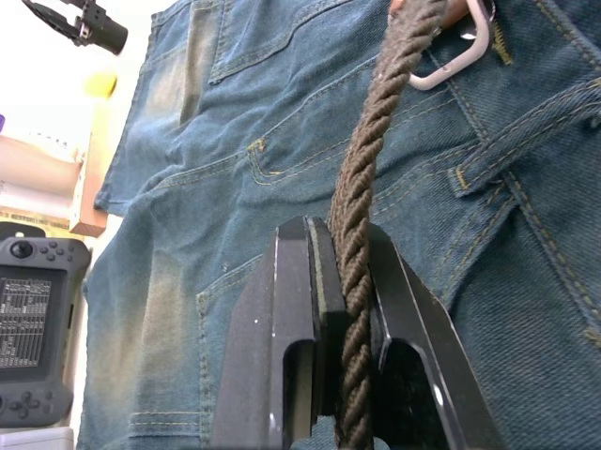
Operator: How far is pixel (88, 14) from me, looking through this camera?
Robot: About 57.7 centimeters.
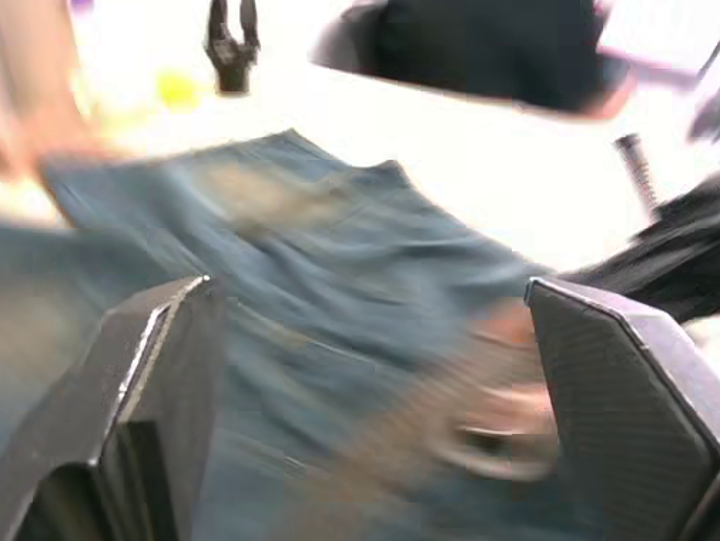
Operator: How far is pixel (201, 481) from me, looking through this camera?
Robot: About 7.3 centimeters.
